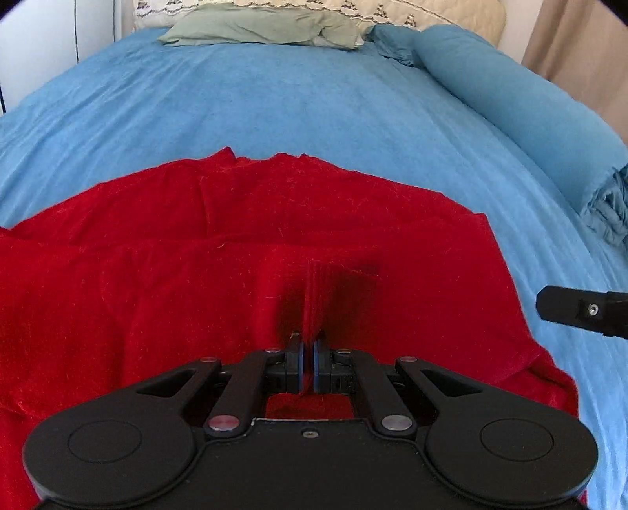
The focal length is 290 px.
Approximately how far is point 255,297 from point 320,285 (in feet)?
0.15

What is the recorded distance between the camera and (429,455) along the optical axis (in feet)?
0.16

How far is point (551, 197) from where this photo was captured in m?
0.35

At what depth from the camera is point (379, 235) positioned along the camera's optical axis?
0.21 m

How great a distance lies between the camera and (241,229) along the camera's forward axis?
0.651 feet

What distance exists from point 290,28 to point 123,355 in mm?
974

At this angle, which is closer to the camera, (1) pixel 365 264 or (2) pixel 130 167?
(1) pixel 365 264

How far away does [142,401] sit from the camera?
0.203 ft

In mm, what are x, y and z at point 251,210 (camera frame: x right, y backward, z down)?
(-45, -210, -47)

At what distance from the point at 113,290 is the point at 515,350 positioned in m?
0.27

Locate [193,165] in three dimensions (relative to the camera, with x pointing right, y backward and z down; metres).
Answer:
(-0.105, -0.231, -0.095)

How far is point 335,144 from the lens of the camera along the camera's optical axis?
298 millimetres

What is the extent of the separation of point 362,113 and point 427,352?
0.35 m

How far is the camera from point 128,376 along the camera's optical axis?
0.12 meters

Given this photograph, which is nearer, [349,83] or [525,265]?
[525,265]

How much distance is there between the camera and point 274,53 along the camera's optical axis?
1.884 feet

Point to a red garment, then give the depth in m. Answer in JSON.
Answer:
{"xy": [220, 283], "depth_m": 0.167}

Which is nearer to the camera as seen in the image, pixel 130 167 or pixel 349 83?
pixel 130 167

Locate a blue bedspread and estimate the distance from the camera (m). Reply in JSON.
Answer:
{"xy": [314, 110], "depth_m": 0.353}
